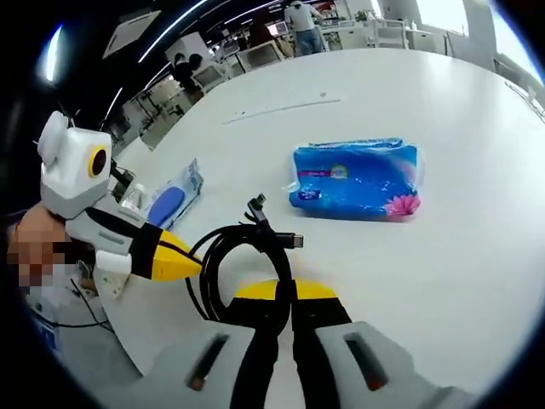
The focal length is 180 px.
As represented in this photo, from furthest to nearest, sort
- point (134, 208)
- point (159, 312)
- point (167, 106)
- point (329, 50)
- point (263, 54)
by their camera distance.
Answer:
point (167, 106) → point (329, 50) → point (263, 54) → point (134, 208) → point (159, 312)

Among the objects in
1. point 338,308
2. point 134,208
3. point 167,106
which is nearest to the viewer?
point 338,308

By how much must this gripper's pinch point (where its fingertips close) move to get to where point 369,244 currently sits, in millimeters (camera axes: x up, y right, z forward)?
(16, 66, 13)

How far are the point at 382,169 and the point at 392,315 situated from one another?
13.6cm

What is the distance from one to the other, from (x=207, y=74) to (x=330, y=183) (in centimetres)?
282.9

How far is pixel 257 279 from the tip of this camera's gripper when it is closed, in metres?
0.051

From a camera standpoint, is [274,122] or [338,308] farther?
[274,122]

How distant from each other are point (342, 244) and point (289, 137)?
0.614ft

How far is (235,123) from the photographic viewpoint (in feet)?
1.277

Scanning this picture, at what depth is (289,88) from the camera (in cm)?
41.1

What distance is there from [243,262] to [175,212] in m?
0.172

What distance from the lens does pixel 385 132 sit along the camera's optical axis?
209 mm

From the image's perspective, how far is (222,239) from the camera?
156 mm

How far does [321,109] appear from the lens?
294 mm

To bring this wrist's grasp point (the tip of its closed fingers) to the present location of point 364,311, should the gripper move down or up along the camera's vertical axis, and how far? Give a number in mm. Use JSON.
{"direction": "down", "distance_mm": 33}

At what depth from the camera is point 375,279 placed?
122 mm

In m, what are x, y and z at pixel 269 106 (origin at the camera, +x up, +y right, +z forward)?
(0.215, -0.027, 0.376)

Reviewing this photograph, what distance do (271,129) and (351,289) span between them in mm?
281

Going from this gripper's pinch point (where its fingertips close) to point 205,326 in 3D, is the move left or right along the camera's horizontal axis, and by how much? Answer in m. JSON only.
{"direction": "left", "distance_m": 0.041}

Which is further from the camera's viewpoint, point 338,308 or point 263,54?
point 263,54

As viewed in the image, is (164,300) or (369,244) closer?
(369,244)

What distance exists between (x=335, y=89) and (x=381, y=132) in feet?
0.634

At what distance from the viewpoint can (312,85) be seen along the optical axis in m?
0.379

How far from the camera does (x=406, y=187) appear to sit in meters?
0.143

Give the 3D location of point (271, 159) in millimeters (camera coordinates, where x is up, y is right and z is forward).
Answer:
(57, -14, 255)

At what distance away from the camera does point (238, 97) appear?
1.731 ft

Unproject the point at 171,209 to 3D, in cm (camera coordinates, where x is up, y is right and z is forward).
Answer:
(-1.7, -19.0, 27.0)
